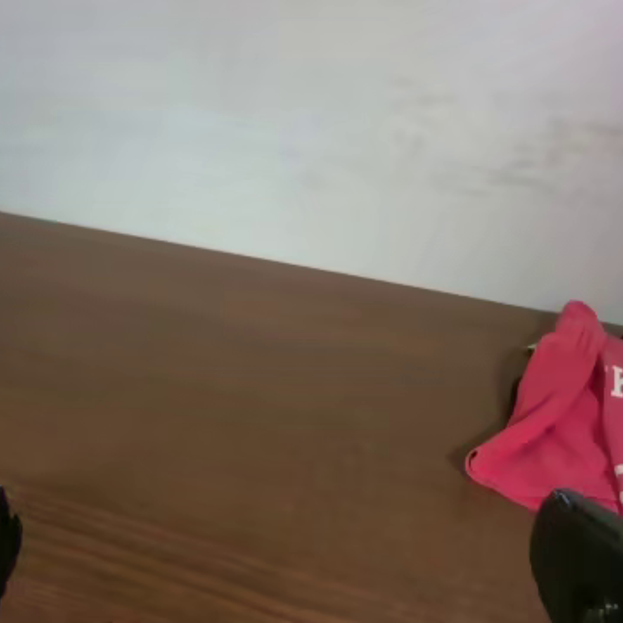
the cloth at (618, 433) less than 30 inches from the end effector fingertips Yes.
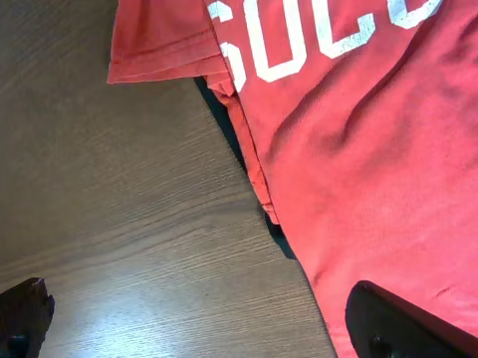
the red T-shirt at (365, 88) less than 9 inches from the end effector fingertips Yes.
